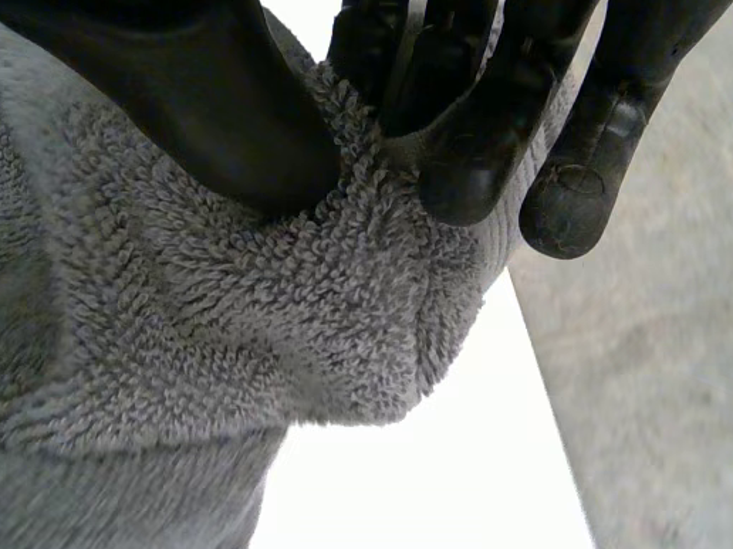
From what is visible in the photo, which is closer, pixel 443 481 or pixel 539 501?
pixel 443 481

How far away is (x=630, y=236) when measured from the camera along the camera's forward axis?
0.613m

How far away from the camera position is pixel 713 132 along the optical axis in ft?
1.913

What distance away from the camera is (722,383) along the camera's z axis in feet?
1.747

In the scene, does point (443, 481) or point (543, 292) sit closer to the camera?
point (443, 481)

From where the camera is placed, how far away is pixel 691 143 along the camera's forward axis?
0.594 m

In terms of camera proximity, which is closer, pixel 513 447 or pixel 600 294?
pixel 513 447

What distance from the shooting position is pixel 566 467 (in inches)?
23.16

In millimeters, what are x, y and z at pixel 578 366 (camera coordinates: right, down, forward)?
(236, 102, 617)

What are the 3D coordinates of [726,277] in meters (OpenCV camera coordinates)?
(0.363, 0.003, 0.549)

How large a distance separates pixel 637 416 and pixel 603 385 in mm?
45

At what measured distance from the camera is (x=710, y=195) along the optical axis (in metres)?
0.573

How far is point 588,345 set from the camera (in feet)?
2.019

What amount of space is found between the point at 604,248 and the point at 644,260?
45mm

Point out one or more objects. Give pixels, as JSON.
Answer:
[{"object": "towel", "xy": [222, 332]}]

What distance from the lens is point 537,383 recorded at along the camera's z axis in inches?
24.06

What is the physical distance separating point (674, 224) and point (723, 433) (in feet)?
0.708
